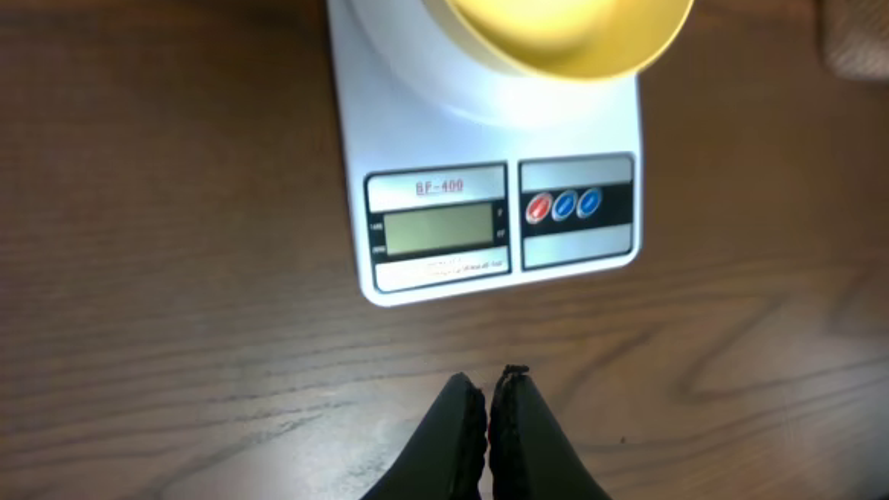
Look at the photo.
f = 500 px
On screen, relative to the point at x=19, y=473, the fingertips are higher.
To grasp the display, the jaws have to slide left.
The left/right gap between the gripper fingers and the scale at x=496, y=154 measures 0.2cm right.
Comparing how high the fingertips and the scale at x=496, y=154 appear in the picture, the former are lower.
